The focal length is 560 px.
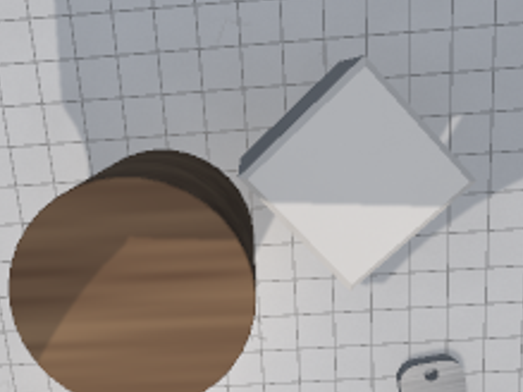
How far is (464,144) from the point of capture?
14.8cm

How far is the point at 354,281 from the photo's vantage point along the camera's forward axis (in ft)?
0.388

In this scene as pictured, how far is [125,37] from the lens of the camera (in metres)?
0.141

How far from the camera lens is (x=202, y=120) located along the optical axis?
0.145 meters

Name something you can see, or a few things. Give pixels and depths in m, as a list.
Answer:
- cylinder [139,283]: 0.106 m
- cube [354,170]: 0.114 m

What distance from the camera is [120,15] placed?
140 millimetres

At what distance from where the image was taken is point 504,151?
0.488ft

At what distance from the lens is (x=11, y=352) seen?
0.157 m
